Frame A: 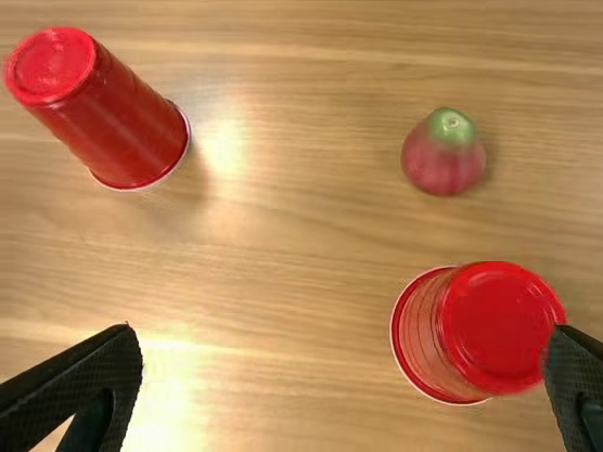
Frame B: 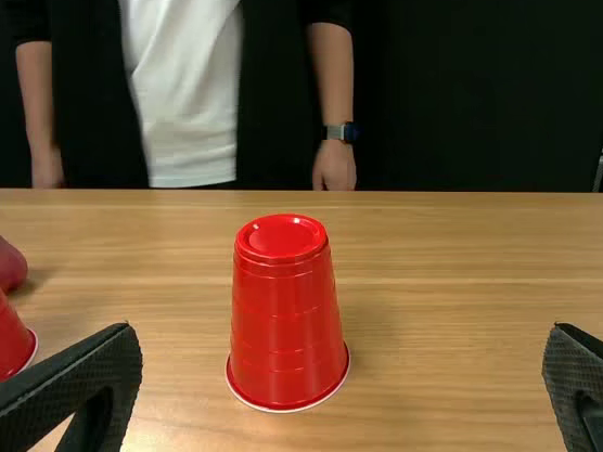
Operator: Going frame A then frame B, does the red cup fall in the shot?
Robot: yes
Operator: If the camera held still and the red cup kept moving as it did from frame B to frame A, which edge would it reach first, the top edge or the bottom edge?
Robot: the top edge
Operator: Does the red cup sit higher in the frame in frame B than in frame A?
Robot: no
